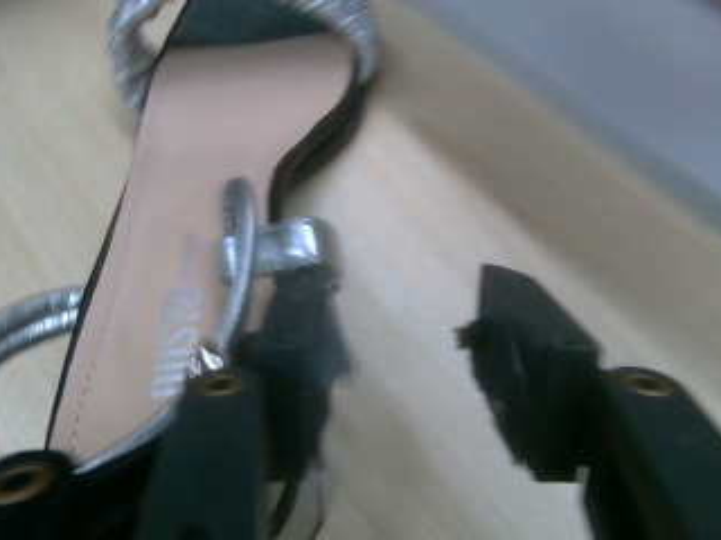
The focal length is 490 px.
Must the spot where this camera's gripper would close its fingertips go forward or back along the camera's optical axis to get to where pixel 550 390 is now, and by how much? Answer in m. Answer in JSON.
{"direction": "back", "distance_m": 0.040}

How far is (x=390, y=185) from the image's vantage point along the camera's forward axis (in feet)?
0.609

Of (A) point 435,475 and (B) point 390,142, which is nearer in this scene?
(A) point 435,475

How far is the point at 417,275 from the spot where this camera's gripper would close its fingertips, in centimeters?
6.0

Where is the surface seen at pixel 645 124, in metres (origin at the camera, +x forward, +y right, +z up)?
(0.189, 0.110, 0.056)

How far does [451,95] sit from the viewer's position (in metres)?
0.203

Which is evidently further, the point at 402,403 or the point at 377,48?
the point at 377,48

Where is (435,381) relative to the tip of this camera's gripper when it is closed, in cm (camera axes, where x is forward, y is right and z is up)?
(4.3, 1.6, -2.9)

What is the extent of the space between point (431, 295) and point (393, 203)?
3.9cm

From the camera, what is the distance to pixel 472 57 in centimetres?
21.2

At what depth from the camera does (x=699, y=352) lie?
15.8 centimetres

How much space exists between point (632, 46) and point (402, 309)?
0.153 m

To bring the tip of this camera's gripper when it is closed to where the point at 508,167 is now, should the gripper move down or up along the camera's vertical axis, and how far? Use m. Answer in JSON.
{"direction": "up", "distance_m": 0.046}

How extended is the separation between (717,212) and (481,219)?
0.277 feet

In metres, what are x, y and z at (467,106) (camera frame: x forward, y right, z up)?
(0.201, 0.044, 0.067)

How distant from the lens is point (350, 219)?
0.591 ft

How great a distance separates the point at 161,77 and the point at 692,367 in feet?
0.707

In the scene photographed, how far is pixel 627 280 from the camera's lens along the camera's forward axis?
0.553 ft

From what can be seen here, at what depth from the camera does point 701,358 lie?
6.20 inches

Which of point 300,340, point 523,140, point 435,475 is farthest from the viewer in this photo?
point 523,140

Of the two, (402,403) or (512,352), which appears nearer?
(512,352)

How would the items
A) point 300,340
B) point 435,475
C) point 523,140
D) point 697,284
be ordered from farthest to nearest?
1. point 523,140
2. point 697,284
3. point 435,475
4. point 300,340

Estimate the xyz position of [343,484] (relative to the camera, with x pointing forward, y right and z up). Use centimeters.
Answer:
(14.4, -0.5, -6.3)

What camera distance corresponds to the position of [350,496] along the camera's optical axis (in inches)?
5.62

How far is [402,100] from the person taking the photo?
203 mm

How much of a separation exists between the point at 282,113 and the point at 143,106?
5.4 centimetres

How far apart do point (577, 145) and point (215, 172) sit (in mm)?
138
